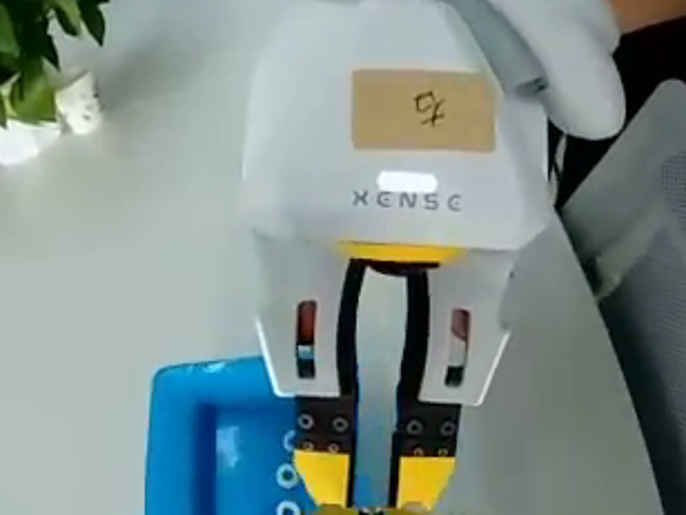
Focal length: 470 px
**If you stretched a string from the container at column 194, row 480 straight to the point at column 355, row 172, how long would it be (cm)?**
around 25.9 cm

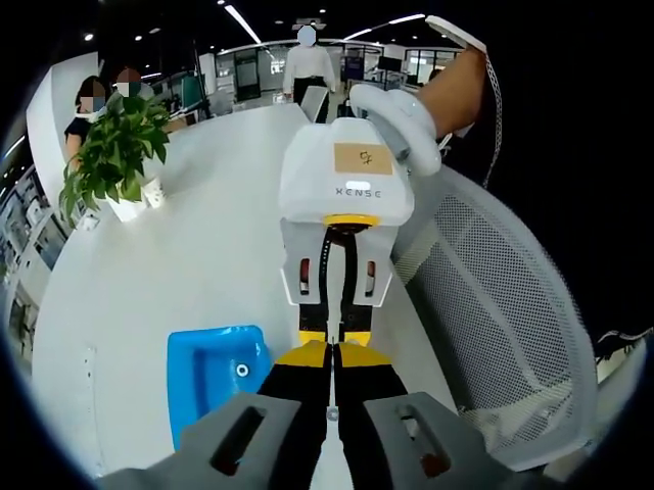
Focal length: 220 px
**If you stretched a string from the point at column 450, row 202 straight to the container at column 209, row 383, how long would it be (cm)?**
around 39.5 cm

